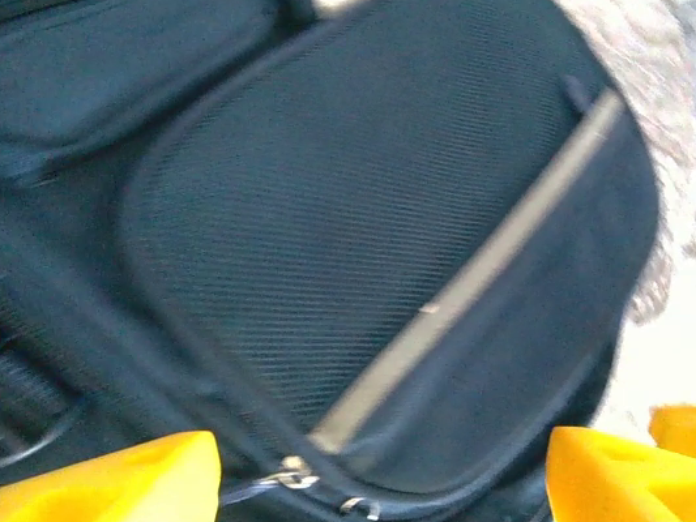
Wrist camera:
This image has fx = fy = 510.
The depth of the surface at (240, 486) is 6.5 in.
The surface at (553, 90) lies at roughly 9.7 in from the camera.
The 3D distance between the surface at (679, 311) and the surface at (461, 265) comes to 16.0 in.
In this image, the depth of the surface at (189, 73) is roughly 6.5 in.
